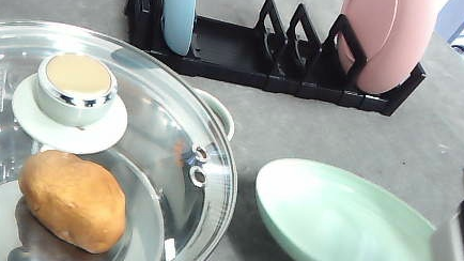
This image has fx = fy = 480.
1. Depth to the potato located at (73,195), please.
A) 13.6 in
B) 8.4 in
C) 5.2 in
A
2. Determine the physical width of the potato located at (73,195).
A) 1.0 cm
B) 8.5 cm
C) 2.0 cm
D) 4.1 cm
B
